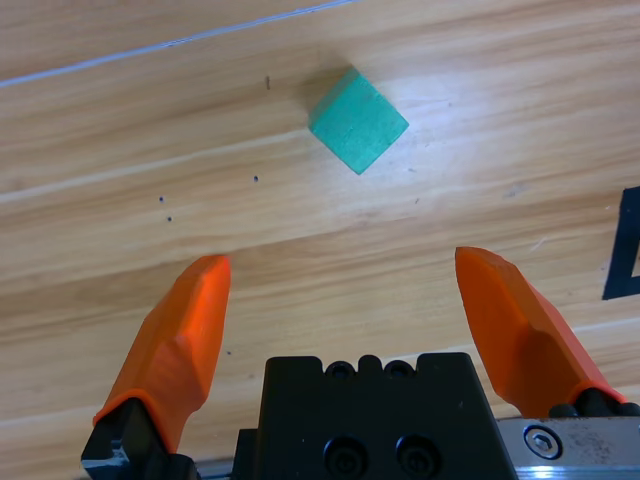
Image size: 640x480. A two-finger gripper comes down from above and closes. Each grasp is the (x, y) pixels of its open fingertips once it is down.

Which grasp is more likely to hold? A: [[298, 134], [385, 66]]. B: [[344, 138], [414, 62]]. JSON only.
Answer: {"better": "A", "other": "finger_hits_object"}

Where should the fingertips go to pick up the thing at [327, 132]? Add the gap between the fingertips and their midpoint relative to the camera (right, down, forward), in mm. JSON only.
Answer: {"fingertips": [[319, 149], [385, 74]], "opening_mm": 59, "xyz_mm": [20, -80, 241]}

